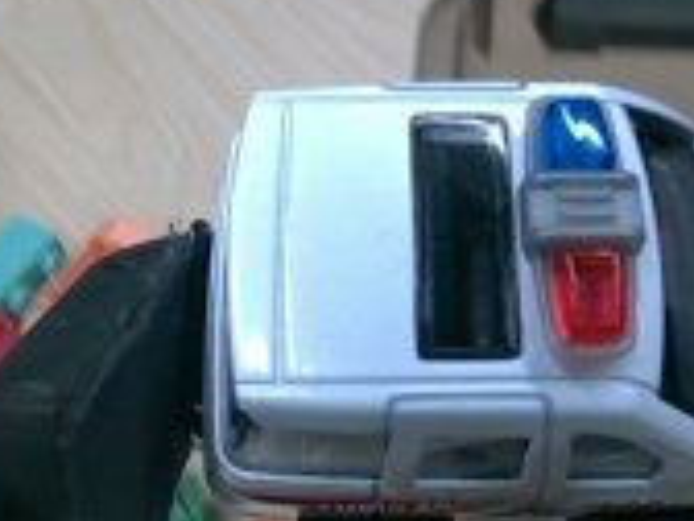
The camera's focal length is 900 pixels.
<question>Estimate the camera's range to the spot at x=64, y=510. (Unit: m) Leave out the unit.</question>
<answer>0.067</answer>
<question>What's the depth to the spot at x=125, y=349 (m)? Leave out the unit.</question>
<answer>0.075</answer>
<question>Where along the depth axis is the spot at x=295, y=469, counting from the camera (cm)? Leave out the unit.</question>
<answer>8.3</answer>
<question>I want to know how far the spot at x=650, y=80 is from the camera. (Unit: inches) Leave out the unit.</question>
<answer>10.1</answer>
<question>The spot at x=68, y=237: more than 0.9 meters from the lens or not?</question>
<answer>nope</answer>
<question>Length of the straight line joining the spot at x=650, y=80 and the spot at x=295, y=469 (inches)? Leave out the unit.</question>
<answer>8.3</answer>
